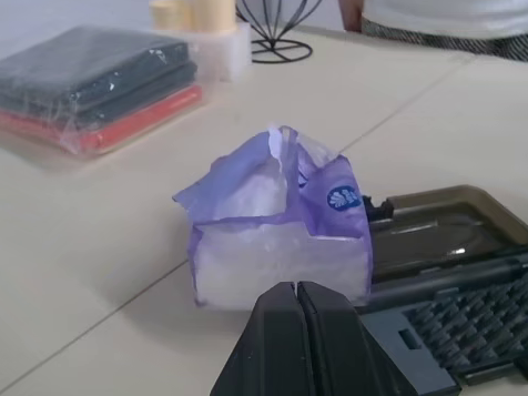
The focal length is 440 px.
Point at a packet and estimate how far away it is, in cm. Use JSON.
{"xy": [278, 226], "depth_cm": 21.7}
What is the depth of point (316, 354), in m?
0.068
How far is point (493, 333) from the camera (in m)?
0.232
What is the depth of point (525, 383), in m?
0.222
